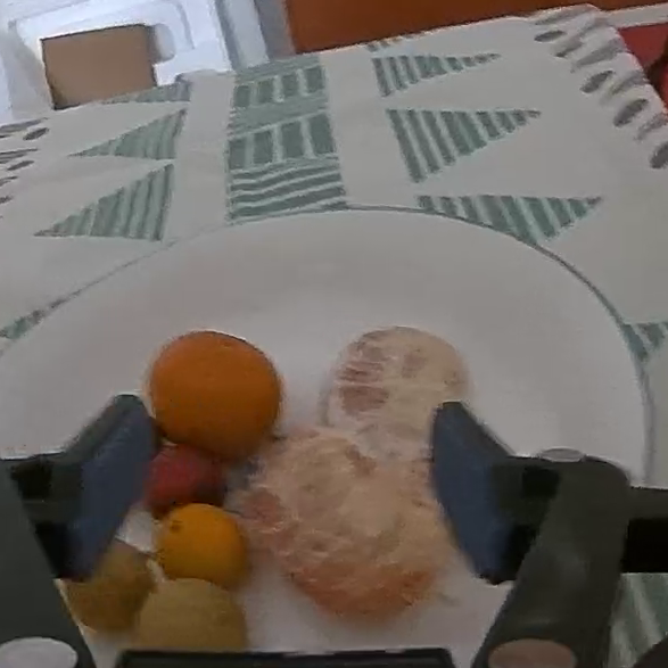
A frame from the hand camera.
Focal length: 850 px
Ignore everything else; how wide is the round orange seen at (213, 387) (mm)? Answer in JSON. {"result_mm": 41}
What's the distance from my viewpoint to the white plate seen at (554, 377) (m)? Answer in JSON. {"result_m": 0.230}
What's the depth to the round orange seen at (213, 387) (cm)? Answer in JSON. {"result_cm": 24.6}
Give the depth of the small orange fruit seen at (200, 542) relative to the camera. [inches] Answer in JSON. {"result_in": 8.2}
